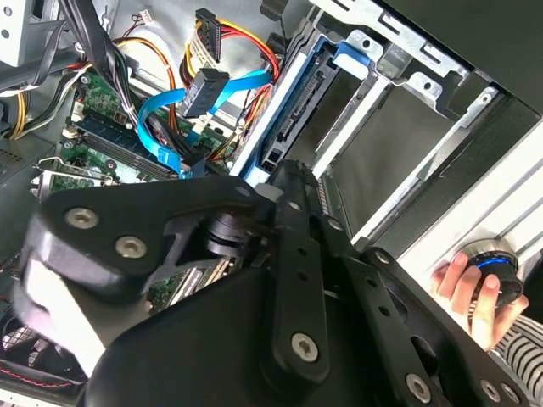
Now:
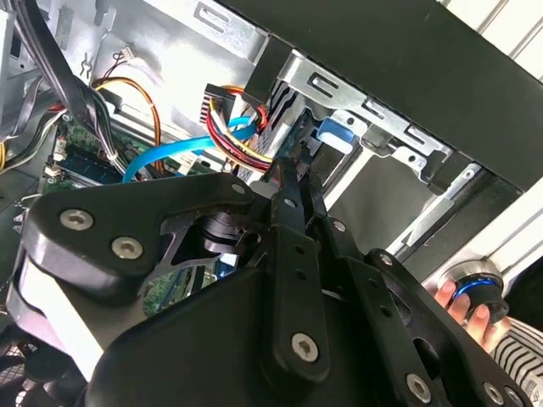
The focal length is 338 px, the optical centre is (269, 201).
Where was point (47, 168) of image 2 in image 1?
[64, 130]
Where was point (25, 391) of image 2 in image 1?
[36, 352]
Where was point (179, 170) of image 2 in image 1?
[193, 129]
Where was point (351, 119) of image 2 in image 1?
[367, 42]
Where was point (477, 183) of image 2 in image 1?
[494, 108]
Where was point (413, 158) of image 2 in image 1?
[429, 85]
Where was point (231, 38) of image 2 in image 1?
out of view
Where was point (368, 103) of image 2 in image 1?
[385, 17]
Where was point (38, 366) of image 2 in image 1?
hidden
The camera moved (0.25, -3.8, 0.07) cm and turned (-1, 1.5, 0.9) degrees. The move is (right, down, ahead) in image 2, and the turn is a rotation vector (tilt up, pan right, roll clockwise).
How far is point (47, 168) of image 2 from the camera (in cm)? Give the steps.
Same point in image 1: (64, 130)
Lens distortion: small
With the camera's turn undone = (64, 130) rotated by (1, -1.5, -0.9) degrees = (50, 126)
Parallax in y = 126 − 168 = -42 px
Pixels from centre = 126 − 201 = -75 px
Depth = (focal length × move down − pixels from centre × move ahead) / parallax = (338 × (-3.8) − (-75) × 0.07) / (-42) = (-1284.4 − (-5.25)) / (-42) = -1279.15 / (-42) = 30.5 cm
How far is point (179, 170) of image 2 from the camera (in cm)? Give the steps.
Same point in image 1: (193, 129)
Lens distortion: small
With the camera's turn undone = (193, 129) rotated by (1, -1.5, -0.9) degrees = (182, 124)
Parallax in y = 124 − 170 = -46 px
Pixels from centre = 124 − 201 = -77 px
Depth = (focal length × move down − pixels from centre × move ahead) / parallax = (338 × (-3.8) − (-77) × 0.07) / (-46) = (-1284.4 − (-5.39)) / (-46) = -1279.01 / (-46) = 27.8 cm
